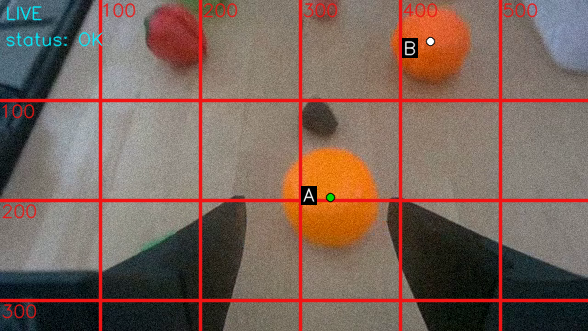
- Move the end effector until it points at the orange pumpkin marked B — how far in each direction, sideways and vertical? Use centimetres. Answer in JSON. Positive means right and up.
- {"right_cm": 8.0, "up_cm": 6.1}
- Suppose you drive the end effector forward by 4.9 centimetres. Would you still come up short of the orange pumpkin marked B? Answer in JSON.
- {"value": true}
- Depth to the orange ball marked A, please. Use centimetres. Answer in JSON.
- {"value_cm": 14.5}
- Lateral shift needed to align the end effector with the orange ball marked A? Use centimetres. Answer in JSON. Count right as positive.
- {"right_cm": 0.7}
